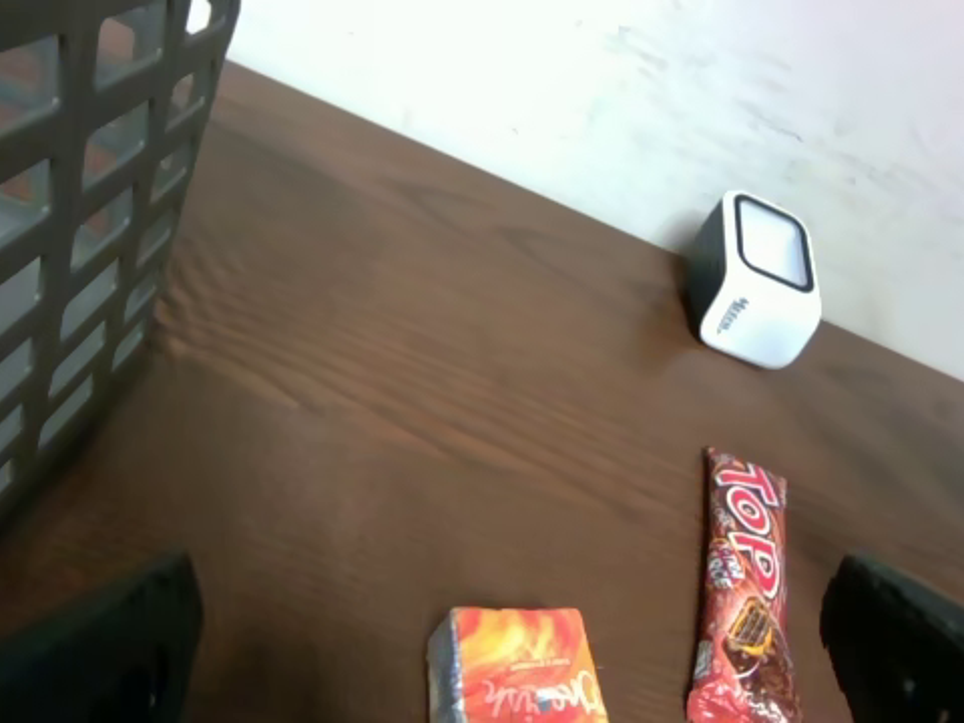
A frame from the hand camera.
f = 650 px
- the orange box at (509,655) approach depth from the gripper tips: 0.080 metres
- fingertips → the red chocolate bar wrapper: 0.222 metres
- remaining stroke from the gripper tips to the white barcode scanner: 0.379 metres
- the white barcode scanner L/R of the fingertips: Right
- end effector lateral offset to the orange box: Right by 0.002 metres
